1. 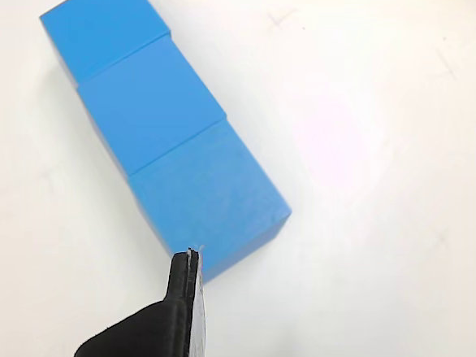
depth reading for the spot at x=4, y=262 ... 26.4 cm
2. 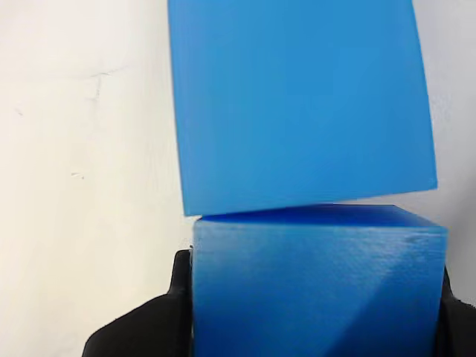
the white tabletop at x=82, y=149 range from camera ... 16.0 cm
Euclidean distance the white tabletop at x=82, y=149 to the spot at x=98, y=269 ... 4.0 cm
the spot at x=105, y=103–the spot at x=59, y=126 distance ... 1.9 cm
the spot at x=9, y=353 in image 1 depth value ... 25.0 cm
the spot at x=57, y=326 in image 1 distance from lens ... 25.6 cm
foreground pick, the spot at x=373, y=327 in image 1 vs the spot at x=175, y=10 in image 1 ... The spot at x=373, y=327 in image 1
